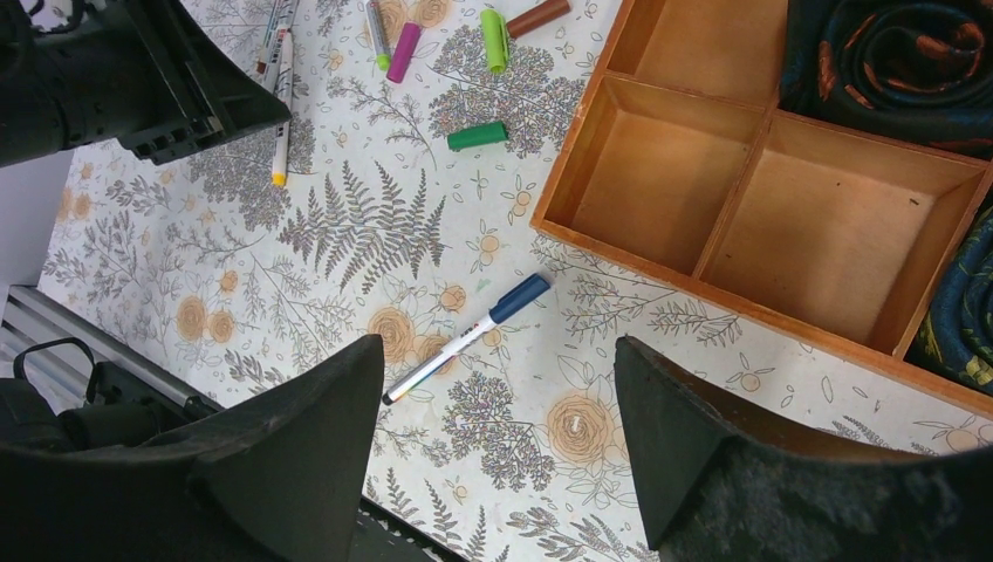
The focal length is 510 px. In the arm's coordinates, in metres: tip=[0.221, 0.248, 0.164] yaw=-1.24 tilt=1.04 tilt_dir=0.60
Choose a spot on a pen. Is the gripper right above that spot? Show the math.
Pen: at (535, 286)
Spot straight below the gripper: (615, 342)
Gap right in the picture ≈ -0.046 m
Gap up in the picture ≈ 0.034 m
Picture right, in the arm's axes = (cos(yaw), sin(yaw)) = (cos(-1.24), sin(-1.24)) = (0.325, -0.946)
Picture up, in the arm's axes = (-sin(yaw), cos(yaw)) = (0.946, 0.325)
Move = gap right × picture right + gap up × picture up = -0.046 × (0.325, -0.946) + 0.034 × (0.946, 0.325) = (0.017, 0.055) m
Target = tip + move = (0.221, 0.248) + (0.017, 0.055) = (0.238, 0.303) m
Distance to move = √(0.017² + 0.055²) = 0.058 m
Lined up (within 0.02 m)? 0.058 ≥ 0.02, so no
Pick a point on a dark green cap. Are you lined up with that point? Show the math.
Dark green cap: at (487, 134)
Spot straight below the gripper: (615, 342)
Gap right in the picture ≈ -0.078 m
Gap up in the picture ≈ 0.134 m
Picture right, in the arm's axes = (cos(yaw), sin(yaw)) = (cos(-1.24), sin(-1.24)) = (0.325, -0.946)
Picture up, in the arm's axes = (-sin(yaw), cos(yaw)) = (0.946, 0.325)
Move = gap right × picture right + gap up × picture up = -0.078 × (0.325, -0.946) + 0.134 × (0.946, 0.325) = (0.101, 0.117) m
Target = tip + move = (0.221, 0.248) + (0.101, 0.117) = (0.322, 0.365) m
Distance to move = √(0.101² + 0.117²) = 0.155 m
Lined up (within 0.02 m)? 0.155 ≥ 0.02, so no
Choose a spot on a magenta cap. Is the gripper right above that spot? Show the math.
Magenta cap: at (411, 29)
Spot straight below the gripper: (615, 342)
Gap right in the picture ≈ -0.140 m
Gap up in the picture ≈ 0.225 m
Picture right, in the arm's axes = (cos(yaw), sin(yaw)) = (cos(-1.24), sin(-1.24)) = (0.325, -0.946)
Picture up, in the arm's axes = (-sin(yaw), cos(yaw)) = (0.946, 0.325)
Move = gap right × picture right + gap up × picture up = -0.140 × (0.325, -0.946) + 0.225 × (0.946, 0.325) = (0.167, 0.206) m
Target = tip + move = (0.221, 0.248) + (0.167, 0.206) = (0.388, 0.454) m
Distance to move = √(0.167² + 0.206²) = 0.265 m
Lined up (within 0.02 m)? 0.265 ≥ 0.02, so no
